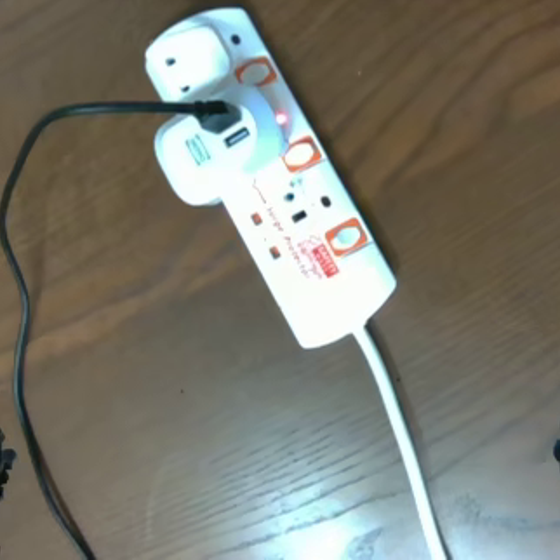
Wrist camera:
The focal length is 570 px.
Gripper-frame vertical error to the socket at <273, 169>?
Move 2.4 cm down.
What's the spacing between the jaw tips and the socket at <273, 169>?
24.1 cm from the fingertips.
